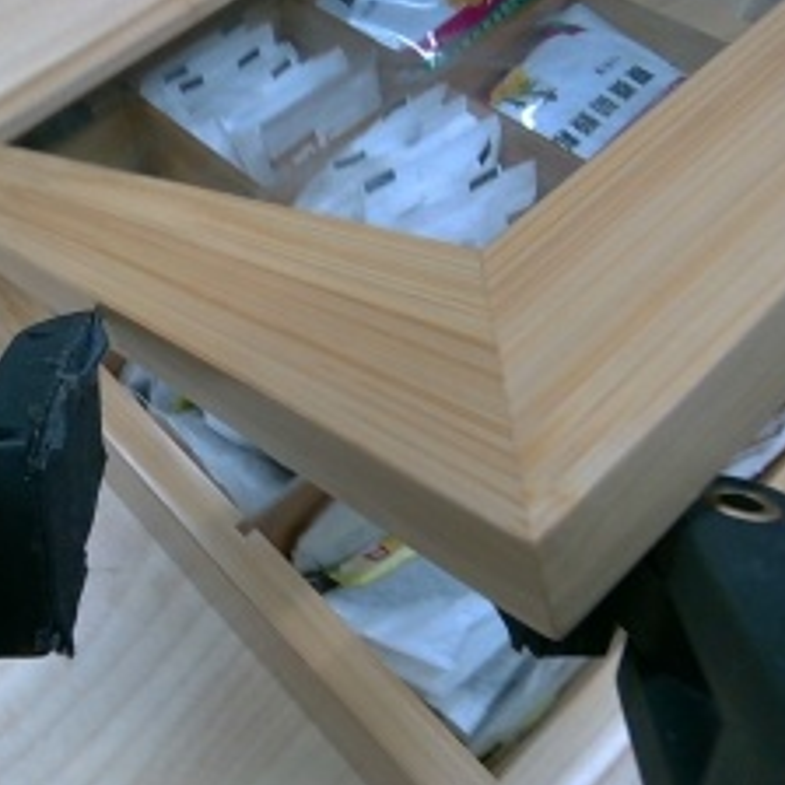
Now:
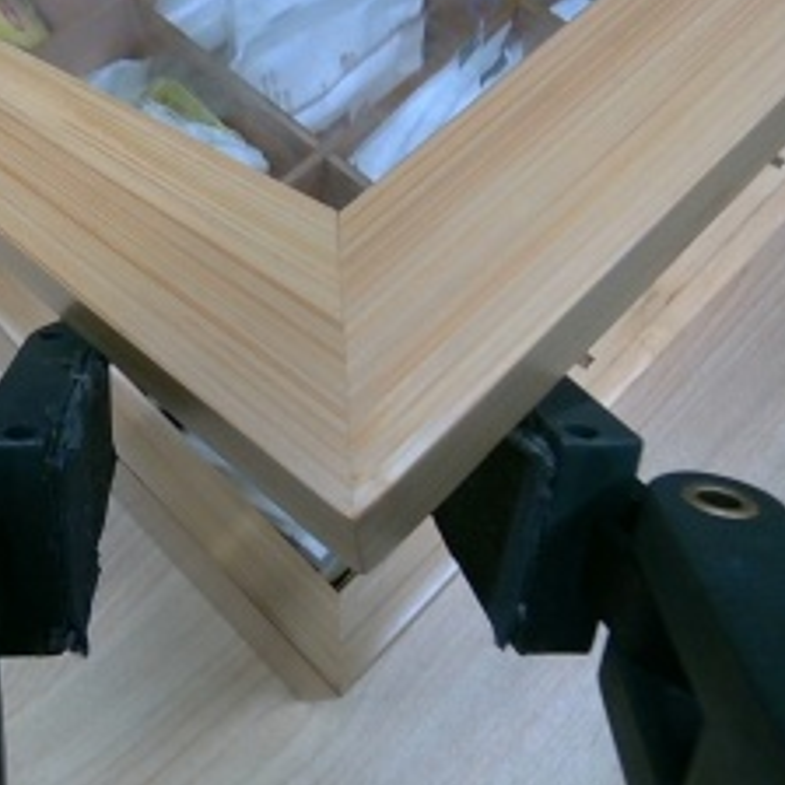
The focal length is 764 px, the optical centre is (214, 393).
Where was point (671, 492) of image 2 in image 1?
on the gripper
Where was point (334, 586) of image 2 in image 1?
[492, 775]
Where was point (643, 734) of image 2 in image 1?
on the gripper
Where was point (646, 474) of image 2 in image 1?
out of view
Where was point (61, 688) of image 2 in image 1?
out of view
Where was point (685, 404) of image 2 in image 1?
out of view
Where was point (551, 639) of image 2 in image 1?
on the gripper
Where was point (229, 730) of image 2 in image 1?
out of view
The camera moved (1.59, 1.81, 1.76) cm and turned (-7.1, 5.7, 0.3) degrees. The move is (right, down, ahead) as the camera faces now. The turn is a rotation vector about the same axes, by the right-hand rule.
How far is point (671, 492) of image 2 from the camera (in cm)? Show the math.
Same point in image 1: it moves with the camera, so can't triangulate
Depth by eye ≈ 7.3 cm
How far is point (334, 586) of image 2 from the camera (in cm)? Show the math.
Same point in image 1: (492, 775)
Lens distortion: small
Without the rotation = (492, 775) rotated by (7.1, -5.7, -0.3) degrees = (399, 653)
Parallax in y = 653 - 586 = 67 px
Pixels from centre = 653 - 393 = 260 px
Depth = (focal length · move down - pixels from centre · move ahead) / parallax = (764 · 1.81 - 260 · 1.76) / 67 = (1382.84 - 457.6) / 67 = 925.24 / 67 = 13.8 cm
